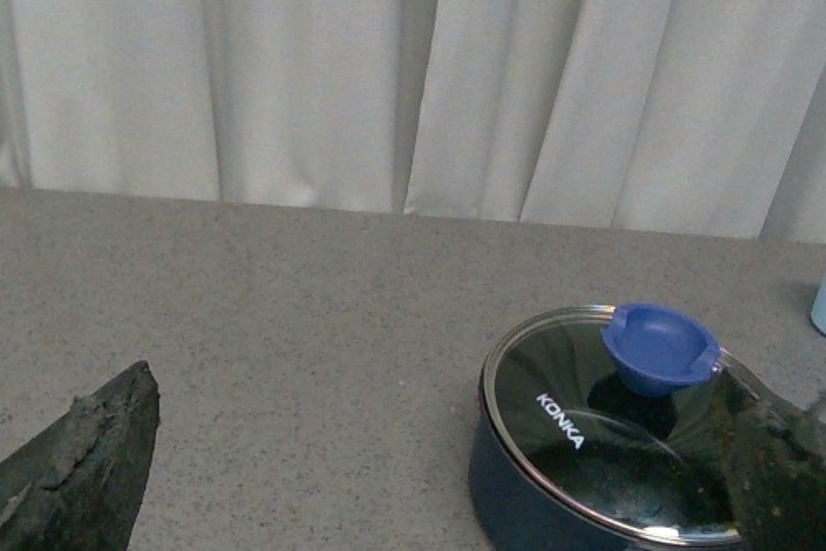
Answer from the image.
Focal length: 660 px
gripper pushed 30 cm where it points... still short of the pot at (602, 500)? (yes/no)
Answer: No.
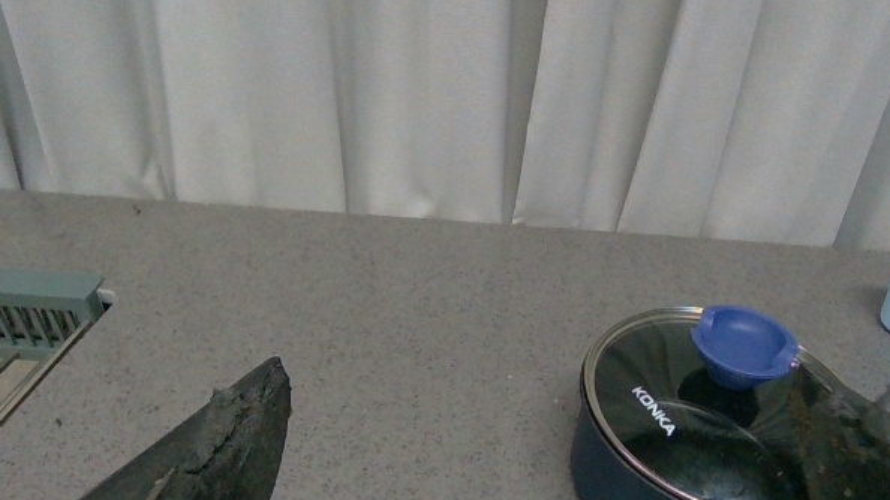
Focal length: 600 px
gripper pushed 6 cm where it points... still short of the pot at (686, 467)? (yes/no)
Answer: Yes.
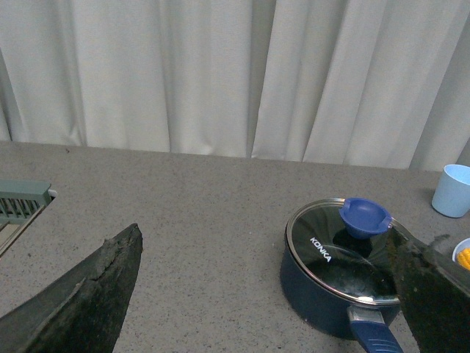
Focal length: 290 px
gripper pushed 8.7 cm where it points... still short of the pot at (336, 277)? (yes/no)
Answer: Yes.
